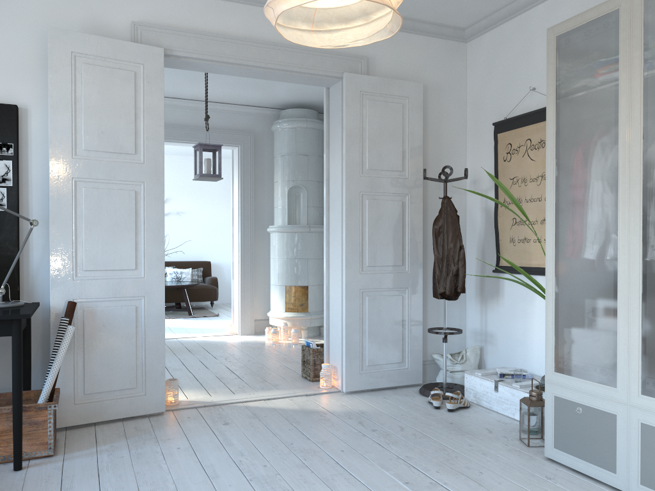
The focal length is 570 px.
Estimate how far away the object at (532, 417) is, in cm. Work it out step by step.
Endpoints: (532, 388), (532, 446)
Actual size ≈ 31.8 cm
Size in pixels = 446 − 388 = 58 px
Depth = focal length × actual size ÷ size in pixels = 570 × 31.8 ÷ 58 = 312.5 cm
